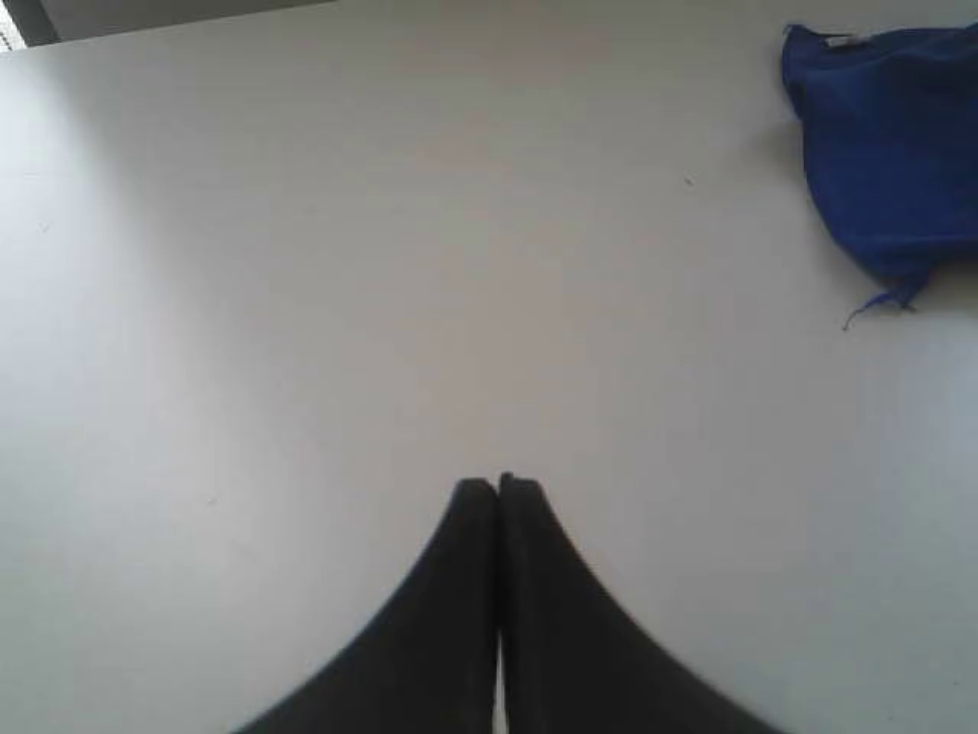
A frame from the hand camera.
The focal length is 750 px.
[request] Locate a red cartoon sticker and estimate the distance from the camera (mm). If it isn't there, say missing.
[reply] missing
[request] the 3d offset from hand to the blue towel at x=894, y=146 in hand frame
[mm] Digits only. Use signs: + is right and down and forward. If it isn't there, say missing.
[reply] (193, -28, 270)
